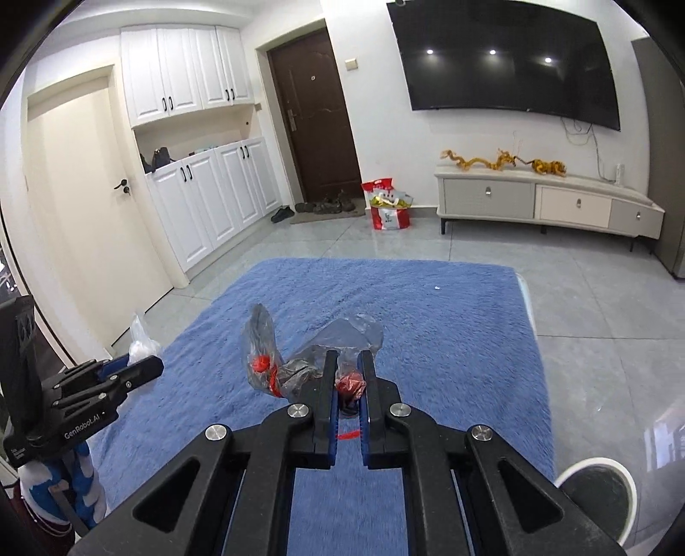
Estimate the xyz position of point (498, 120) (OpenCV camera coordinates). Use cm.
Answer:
(98.1, -110.9, 124.1)

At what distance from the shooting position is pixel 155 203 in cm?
146.7

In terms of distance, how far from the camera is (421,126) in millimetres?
1490

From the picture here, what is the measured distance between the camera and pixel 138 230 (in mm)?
1495

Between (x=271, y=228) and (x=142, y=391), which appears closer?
(x=142, y=391)

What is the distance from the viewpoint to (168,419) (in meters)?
0.278

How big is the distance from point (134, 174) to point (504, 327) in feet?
7.130

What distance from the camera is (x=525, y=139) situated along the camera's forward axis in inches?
48.06

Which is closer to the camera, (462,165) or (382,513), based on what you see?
(382,513)

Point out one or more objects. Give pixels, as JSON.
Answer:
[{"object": "television", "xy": [505, 64]}, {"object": "white-rimmed bin", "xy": [600, 471]}]

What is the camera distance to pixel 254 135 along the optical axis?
7.804ft

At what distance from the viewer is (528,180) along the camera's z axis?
3.903 feet

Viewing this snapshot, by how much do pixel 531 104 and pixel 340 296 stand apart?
5.812ft

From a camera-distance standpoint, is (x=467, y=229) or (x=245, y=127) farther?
(x=245, y=127)

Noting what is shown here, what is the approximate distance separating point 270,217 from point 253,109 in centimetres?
125.2

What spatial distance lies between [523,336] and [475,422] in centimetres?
13.5

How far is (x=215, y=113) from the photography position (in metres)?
1.898

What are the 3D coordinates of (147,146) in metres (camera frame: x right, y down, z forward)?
(-1.610, -1.167, 1.422)
